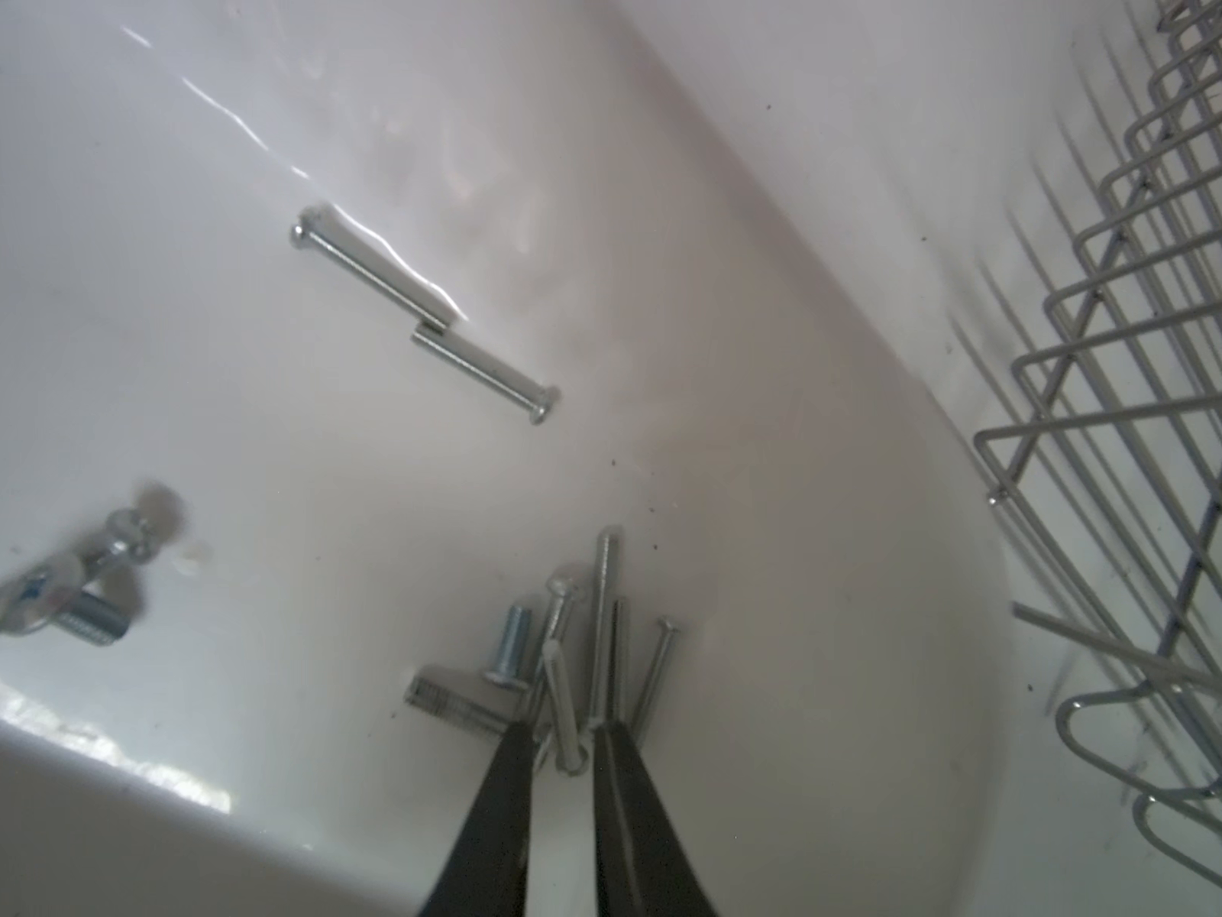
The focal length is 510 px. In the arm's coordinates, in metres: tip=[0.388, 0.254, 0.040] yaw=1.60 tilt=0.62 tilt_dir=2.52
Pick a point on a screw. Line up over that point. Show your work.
Screw: at (515, 628)
Spot straight below the gripper: (523, 694)
Gap right in the image ≈ -0.002 m
Gap up in the image ≈ 0.014 m
Image right, in the arm's axes = (cos(yaw), sin(yaw)) = (cos(1.60), sin(1.60)) = (-0.029, 1.000)
Image up, in the arm's axes = (-sin(yaw), cos(yaw)) = (-1.000, -0.029)
Move = gap right × image right + gap up × image up = -0.002 × (-0.029, 1.000) + 0.014 × (-1.000, -0.029) = (-0.014, -0.002) m
Target = tip + move = (0.388, 0.254) + (-0.014, -0.002) = (0.374, 0.252) m
Distance to move = √((-0.014)² + (-0.002)²) = 0.014 m
Already lined up (within 0.02 m)? 0.014 < 0.02, so yes
